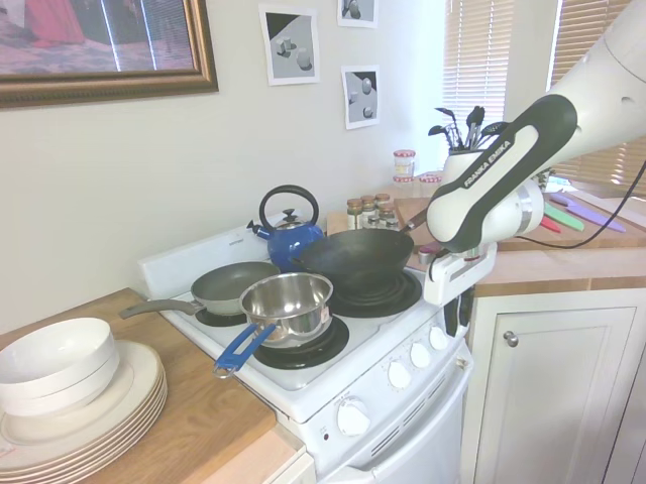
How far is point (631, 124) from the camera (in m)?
0.401
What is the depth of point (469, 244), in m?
0.551
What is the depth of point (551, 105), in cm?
42.1
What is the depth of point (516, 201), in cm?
56.2
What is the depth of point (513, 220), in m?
0.562
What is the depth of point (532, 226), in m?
0.588
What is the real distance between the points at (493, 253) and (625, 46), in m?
0.452
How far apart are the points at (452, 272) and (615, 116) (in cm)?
34.8
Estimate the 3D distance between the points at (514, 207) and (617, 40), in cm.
23.1
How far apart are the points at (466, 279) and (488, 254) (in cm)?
8.4
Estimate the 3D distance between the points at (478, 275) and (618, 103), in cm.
41.5
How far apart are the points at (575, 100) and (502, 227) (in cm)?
19.5
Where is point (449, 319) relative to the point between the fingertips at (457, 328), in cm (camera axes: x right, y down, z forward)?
-2.3, -2.2, -2.2
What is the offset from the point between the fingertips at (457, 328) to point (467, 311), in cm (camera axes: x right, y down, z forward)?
1.6, -3.6, -1.2
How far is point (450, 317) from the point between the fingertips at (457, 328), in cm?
4.4
